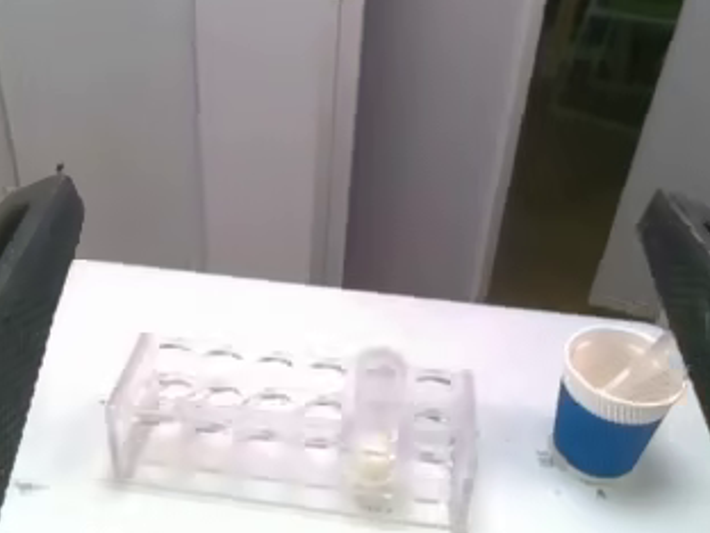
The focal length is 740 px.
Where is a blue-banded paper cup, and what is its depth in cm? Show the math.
Location: (606, 424)
Edge pixels: (564, 460), (647, 334)
Size in the image = sqrt((647 - 564)^2 + (460 - 334)^2) = 151 px
Real size: about 10.5 cm
Depth = focal length * real size / size in the image = 740 * 10.5 / 151 = 51.5 cm
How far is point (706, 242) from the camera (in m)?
0.104
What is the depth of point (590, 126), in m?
2.645
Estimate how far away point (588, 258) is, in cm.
200.6
